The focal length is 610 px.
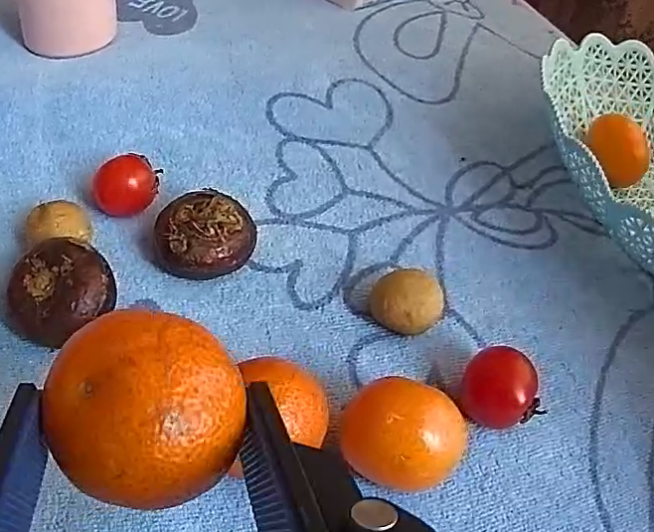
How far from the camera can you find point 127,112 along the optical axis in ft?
0.987

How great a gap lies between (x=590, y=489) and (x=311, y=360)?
122mm

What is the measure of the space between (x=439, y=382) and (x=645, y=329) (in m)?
0.120

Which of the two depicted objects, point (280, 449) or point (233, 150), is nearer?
point (280, 449)

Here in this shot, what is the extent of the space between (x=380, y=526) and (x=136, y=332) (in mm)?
55

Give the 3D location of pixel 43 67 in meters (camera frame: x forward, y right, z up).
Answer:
(0.318, -0.162, 0.119)

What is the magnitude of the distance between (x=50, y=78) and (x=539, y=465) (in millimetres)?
315

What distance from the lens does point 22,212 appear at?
0.244m

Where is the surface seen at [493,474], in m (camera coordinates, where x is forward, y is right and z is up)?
(0.205, 0.063, -0.073)

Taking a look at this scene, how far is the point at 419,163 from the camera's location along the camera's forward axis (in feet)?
1.029

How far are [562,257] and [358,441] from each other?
16.3 centimetres

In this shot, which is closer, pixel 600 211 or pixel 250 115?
pixel 600 211

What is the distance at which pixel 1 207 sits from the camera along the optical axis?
0.798ft

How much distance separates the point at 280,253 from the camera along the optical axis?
25.7 centimetres

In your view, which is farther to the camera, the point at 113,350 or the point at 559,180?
the point at 559,180

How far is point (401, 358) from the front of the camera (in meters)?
0.232

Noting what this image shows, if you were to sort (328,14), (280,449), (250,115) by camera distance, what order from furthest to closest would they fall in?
(328,14), (250,115), (280,449)

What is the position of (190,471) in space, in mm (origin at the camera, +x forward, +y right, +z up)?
(101, -22, -36)

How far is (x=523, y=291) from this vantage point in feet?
0.876

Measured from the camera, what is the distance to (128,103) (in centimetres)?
30.6

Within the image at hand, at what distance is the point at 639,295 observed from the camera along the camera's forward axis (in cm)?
28.2

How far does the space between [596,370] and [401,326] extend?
95 mm

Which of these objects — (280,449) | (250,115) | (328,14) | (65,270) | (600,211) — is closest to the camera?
(280,449)
